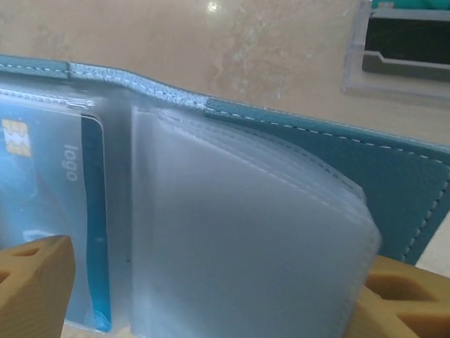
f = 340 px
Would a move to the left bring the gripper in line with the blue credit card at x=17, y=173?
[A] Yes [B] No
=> A
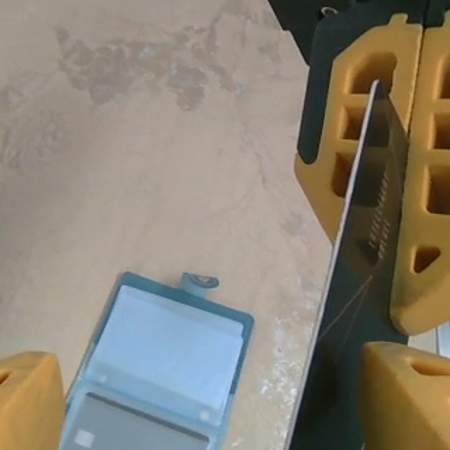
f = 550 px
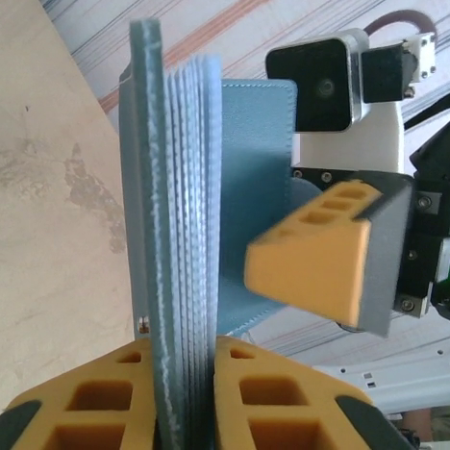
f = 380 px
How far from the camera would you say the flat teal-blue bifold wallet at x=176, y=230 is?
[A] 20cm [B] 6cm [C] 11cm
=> B
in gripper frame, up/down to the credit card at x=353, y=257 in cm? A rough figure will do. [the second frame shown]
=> Up by 2cm
